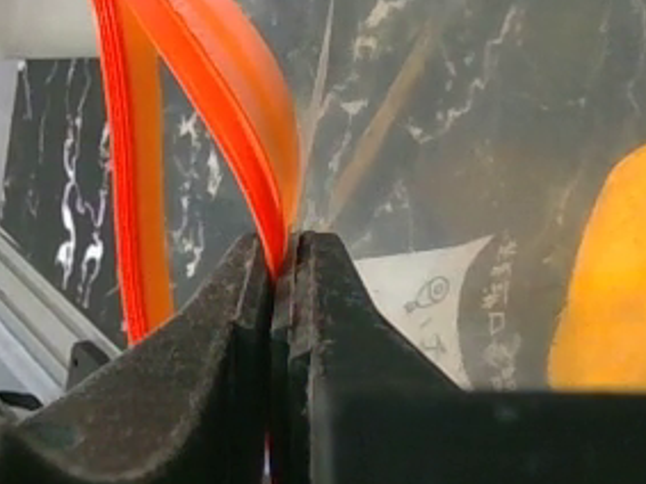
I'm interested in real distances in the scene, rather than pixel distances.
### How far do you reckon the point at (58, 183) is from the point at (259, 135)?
Estimated: 61.4 centimetres.

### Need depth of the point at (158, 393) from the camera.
Roughly 8.9 centimetres from the viewpoint.

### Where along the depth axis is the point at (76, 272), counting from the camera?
I'd estimate 69.8 centimetres.

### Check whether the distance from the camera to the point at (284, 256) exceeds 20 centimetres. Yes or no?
No

